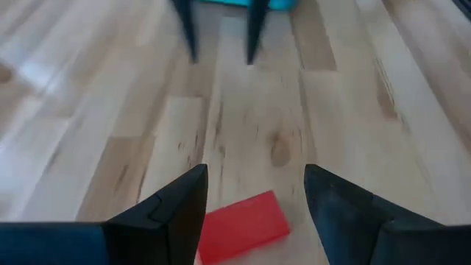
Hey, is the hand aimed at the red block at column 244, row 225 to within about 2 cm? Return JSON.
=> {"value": false}
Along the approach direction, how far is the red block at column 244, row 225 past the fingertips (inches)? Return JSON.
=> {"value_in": 1.4}
